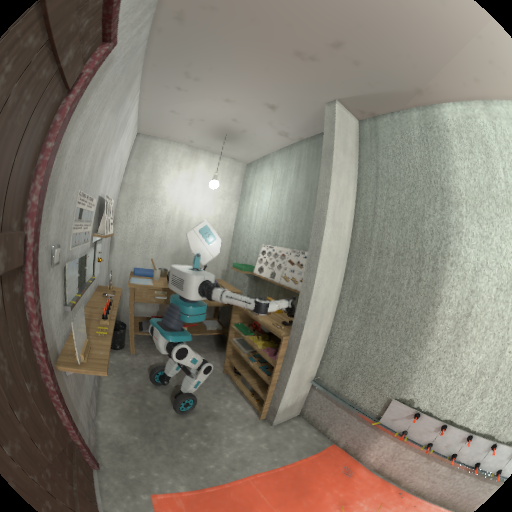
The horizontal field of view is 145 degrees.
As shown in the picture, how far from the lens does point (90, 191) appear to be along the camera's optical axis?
0.88 m

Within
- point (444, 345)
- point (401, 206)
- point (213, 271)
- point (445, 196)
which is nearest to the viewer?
point (444, 345)

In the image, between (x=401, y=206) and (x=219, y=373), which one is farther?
(x=219, y=373)

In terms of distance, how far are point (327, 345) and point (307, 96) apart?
181.3 centimetres

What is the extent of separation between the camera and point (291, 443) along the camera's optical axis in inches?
40.17

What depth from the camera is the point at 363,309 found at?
1123 mm

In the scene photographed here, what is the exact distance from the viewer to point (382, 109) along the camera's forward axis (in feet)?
3.22

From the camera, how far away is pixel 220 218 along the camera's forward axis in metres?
2.67

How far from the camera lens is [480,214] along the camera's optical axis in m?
0.55

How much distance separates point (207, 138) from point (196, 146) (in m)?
0.33

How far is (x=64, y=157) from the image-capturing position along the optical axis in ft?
1.44

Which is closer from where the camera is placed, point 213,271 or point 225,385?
point 225,385

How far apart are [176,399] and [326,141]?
2.07 m

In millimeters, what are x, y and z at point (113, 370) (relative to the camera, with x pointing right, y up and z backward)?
(-1332, -1071, -1352)

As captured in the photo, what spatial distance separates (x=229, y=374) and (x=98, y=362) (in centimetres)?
141.4

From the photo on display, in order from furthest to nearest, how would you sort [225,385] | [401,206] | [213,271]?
1. [213,271]
2. [225,385]
3. [401,206]

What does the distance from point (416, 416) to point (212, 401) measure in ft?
5.00

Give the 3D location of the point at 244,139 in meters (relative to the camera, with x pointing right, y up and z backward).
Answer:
(-0.127, 1.291, -1.992)

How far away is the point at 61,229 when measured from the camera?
0.57 metres

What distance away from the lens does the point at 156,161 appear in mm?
2099

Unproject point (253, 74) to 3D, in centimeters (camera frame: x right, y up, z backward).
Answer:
(-1.7, 121.5, -97.4)

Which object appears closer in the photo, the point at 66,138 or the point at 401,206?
the point at 66,138

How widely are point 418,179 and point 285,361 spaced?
1430mm
